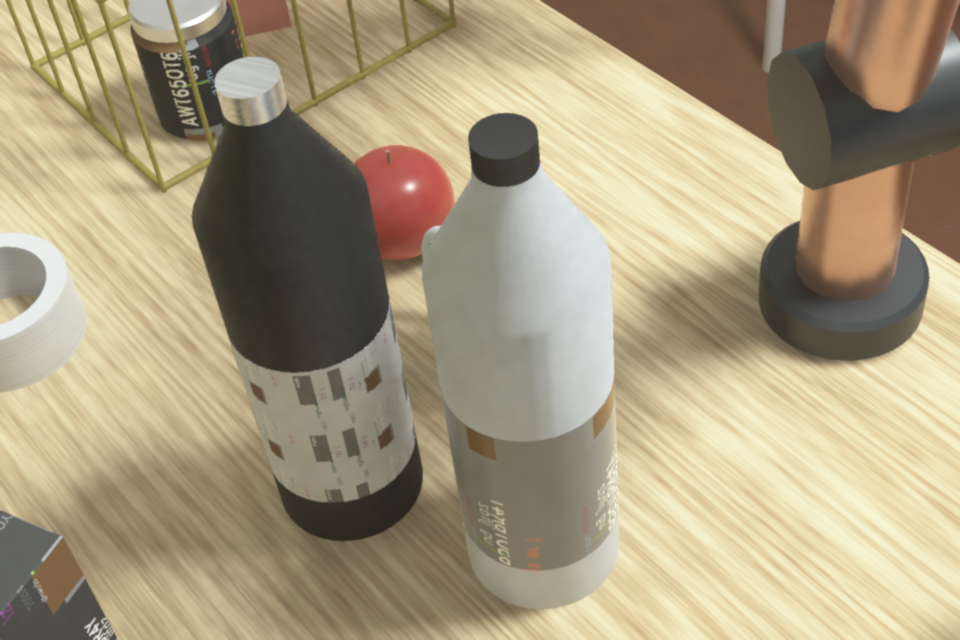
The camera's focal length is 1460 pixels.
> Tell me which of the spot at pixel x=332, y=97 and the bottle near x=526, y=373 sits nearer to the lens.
the bottle near x=526, y=373
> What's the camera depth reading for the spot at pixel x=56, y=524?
88.7 centimetres
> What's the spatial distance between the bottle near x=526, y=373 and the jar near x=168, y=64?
51.0 centimetres
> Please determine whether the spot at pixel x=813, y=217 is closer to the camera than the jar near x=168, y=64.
yes
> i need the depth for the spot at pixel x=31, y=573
66.1 centimetres
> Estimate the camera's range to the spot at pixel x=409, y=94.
113.5 centimetres
